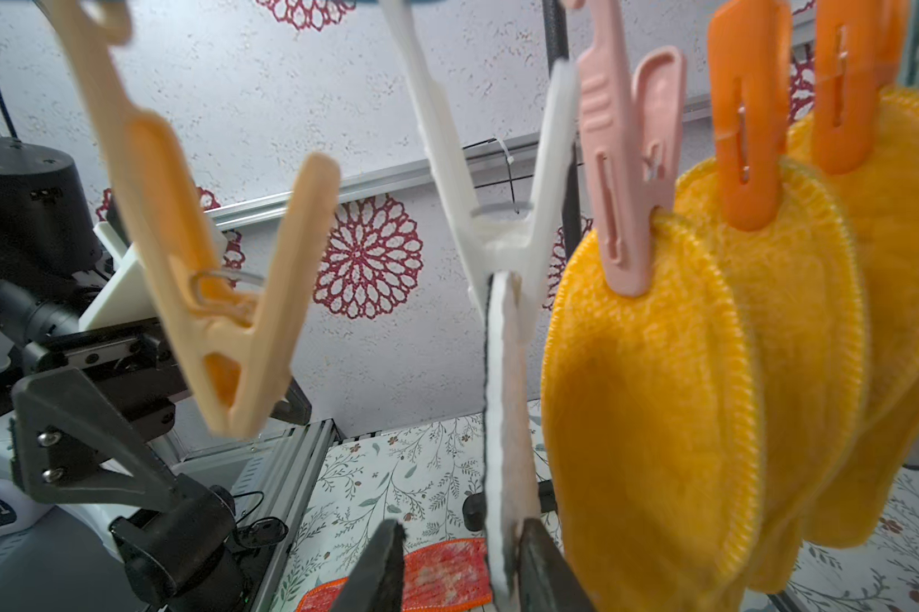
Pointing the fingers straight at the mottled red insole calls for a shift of 15 mm to the left and 298 mm down.
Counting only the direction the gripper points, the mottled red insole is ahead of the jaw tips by 172 mm.
